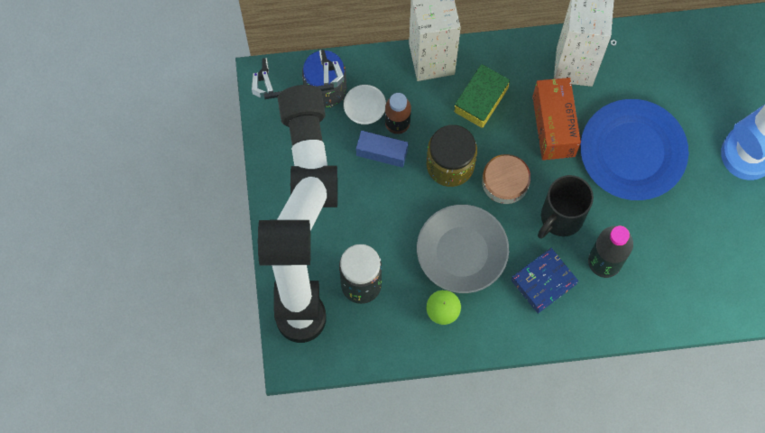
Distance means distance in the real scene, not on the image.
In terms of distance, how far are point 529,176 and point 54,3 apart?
5.203 feet

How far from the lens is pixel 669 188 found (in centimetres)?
253.0

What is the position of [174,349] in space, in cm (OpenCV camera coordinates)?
(-48.6, 31.1, 330.5)

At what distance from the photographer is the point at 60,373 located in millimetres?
3288

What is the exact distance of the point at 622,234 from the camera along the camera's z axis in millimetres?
2348

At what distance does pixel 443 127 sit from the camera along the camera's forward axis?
247.3 centimetres

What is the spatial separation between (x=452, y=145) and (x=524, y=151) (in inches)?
6.73

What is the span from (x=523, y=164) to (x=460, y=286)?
24.9 centimetres

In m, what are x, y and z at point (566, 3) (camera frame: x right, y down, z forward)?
(0.444, -0.513, 3.399)

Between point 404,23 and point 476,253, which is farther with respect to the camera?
point 404,23

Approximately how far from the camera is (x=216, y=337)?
10.871 feet

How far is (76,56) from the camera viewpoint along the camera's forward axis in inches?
138.85

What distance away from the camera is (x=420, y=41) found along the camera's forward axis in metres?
2.438

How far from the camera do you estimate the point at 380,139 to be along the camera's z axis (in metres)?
2.531

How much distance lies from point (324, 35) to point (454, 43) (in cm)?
98.6

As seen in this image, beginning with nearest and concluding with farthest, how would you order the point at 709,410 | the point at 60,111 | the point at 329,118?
the point at 329,118
the point at 709,410
the point at 60,111

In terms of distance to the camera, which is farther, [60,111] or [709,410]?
[60,111]
